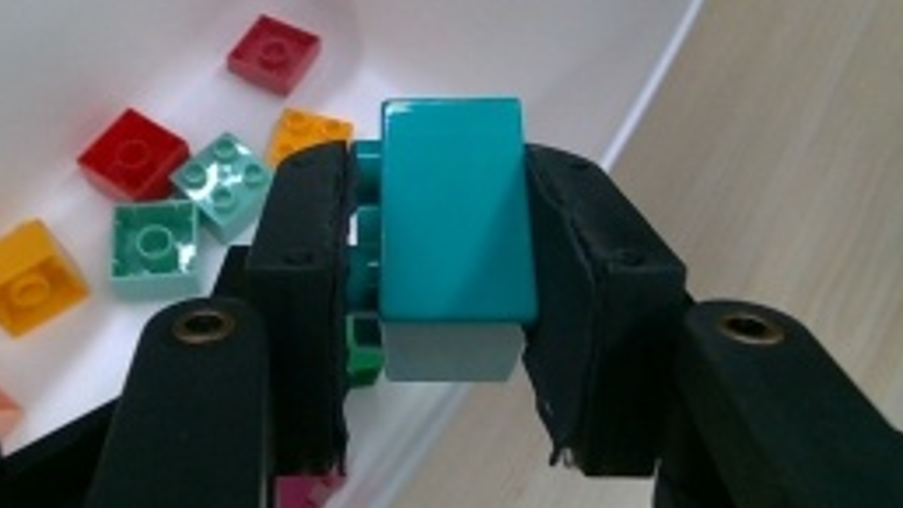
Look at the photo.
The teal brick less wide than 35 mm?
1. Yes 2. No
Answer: 1.
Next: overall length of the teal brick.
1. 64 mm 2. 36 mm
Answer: 2.
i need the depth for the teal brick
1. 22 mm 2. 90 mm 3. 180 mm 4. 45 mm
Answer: 2.
